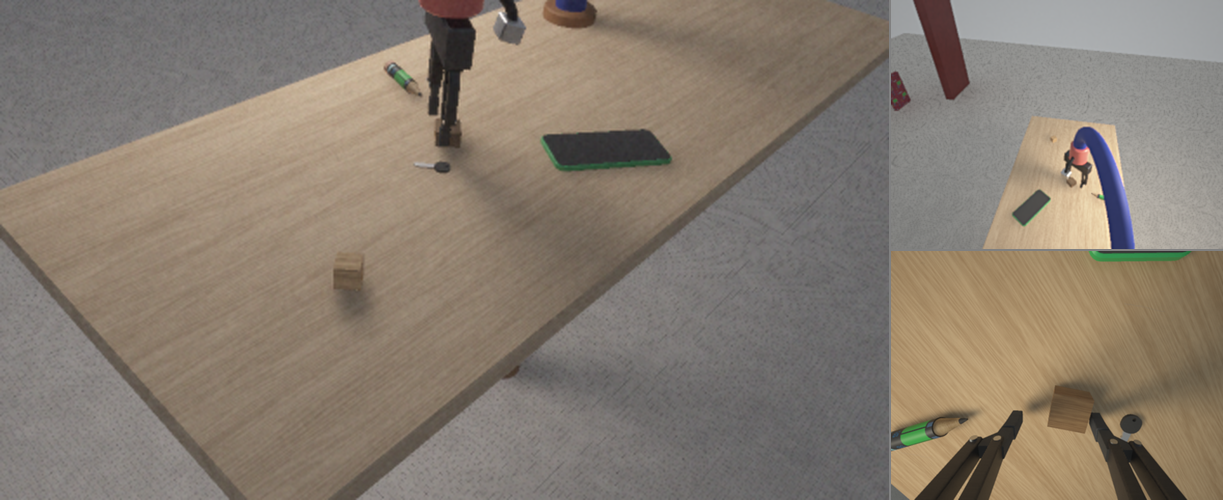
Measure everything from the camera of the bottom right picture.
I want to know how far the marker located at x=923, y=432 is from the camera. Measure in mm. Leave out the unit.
129
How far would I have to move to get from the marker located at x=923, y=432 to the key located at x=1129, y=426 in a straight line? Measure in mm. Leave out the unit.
192
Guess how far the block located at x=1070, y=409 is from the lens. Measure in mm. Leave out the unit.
118
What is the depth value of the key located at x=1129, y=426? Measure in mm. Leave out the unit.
139
